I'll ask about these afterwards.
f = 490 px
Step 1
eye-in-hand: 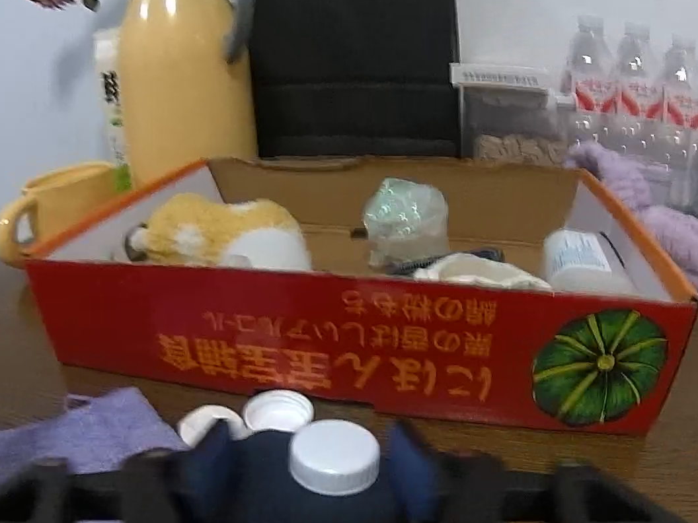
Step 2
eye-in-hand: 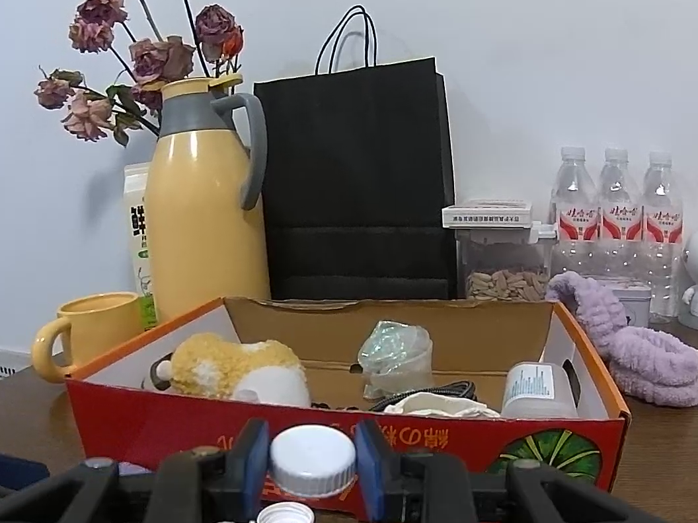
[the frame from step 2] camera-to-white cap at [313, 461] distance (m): 0.119
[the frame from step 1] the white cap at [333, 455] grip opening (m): 0.022
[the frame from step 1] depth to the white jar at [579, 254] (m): 0.201
